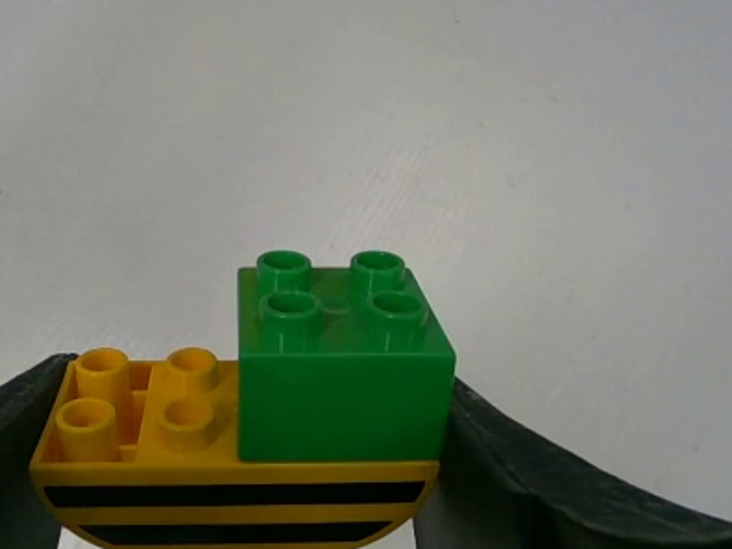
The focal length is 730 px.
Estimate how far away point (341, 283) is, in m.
0.12
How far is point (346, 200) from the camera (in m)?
0.37
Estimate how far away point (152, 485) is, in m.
0.11
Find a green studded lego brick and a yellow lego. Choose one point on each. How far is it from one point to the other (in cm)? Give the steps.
Green studded lego brick: pixel (346, 353), depth ~ 10.3 cm
Yellow lego: pixel (141, 470), depth ~ 10.8 cm
Difference in the image plane ~ 3.5 cm
Depth difference = 10.8 - 10.3 = 0.5 cm
Distance = sqrt(difference in the image plane**2 + depth difference**2) = sqrt(3.5**2 + 0.5**2) = 3.5 cm
